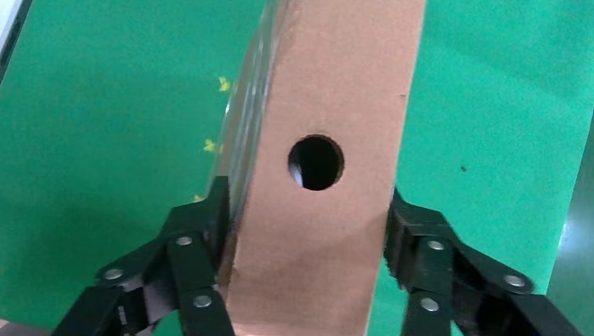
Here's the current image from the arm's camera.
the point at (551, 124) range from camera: 45.9 cm
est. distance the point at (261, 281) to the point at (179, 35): 30.8 cm
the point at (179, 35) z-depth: 36.9 cm
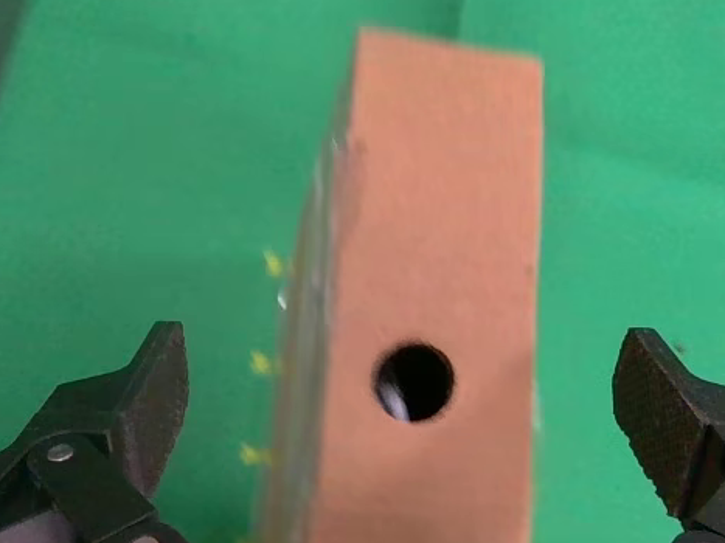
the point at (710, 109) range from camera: 48.7 cm
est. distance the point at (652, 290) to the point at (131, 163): 34.4 cm
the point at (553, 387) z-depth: 42.5 cm
